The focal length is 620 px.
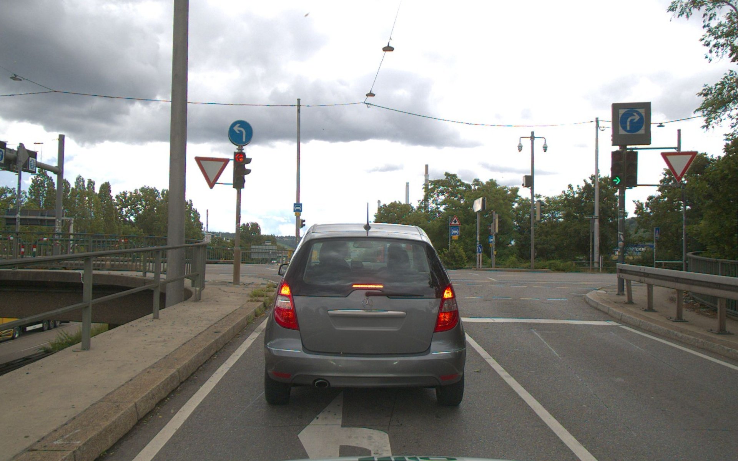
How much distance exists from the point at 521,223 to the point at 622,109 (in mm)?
39989

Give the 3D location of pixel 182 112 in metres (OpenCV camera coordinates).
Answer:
(-3.58, -2.02, 11.54)

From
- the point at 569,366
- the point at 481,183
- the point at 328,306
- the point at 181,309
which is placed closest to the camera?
the point at 328,306

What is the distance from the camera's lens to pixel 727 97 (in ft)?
63.7

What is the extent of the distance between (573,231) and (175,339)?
1792 inches

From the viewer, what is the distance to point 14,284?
678 inches

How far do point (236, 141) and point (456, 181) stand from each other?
61.0 m

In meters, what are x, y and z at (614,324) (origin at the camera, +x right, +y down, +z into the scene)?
(4.27, 1.65, 11.06)

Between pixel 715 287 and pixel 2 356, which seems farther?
pixel 2 356

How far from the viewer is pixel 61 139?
40762mm

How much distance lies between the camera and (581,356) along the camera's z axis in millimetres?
7858

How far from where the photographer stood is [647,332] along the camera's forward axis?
398 inches

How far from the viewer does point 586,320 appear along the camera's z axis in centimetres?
1136

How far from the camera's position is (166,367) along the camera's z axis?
5.95 meters

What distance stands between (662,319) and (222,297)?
319 inches

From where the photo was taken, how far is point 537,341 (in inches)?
349

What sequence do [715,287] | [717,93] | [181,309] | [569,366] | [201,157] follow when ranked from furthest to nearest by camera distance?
[717,93] > [201,157] > [181,309] > [715,287] > [569,366]

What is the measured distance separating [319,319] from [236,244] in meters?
34.2

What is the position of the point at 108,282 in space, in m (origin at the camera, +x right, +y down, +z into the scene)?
(-6.91, 1.38, 16.12)

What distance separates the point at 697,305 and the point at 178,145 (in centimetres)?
1065

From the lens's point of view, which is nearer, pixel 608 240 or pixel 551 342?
pixel 551 342

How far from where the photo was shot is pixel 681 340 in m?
9.27

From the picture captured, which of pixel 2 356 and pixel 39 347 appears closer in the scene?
pixel 2 356
